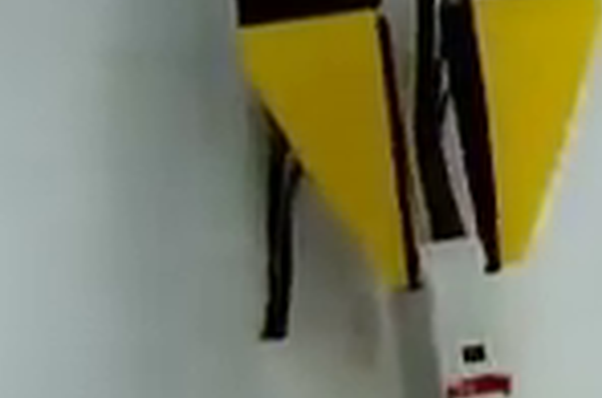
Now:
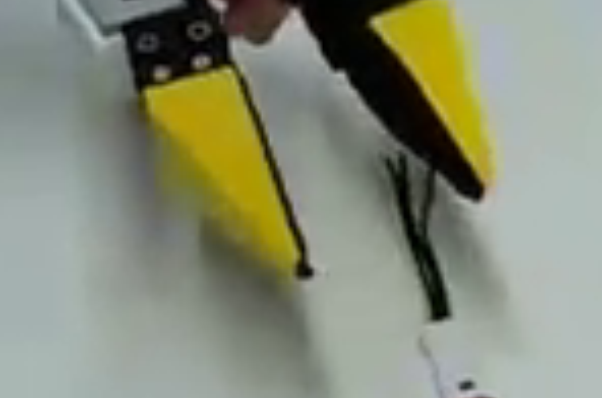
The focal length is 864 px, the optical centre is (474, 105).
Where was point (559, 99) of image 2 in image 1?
hidden
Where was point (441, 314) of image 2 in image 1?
[288, 320]
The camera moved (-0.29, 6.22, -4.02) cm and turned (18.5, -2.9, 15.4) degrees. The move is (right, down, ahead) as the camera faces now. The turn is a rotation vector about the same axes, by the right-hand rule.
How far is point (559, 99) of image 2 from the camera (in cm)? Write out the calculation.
Same point in image 1: hidden, so can't triangulate
Estimated depth ≈ 27.7 cm
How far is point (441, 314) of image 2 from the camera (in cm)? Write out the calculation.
Same point in image 1: (288, 320)
Lens distortion: too large to triangulate
Estimated depth ≈ 20.0 cm
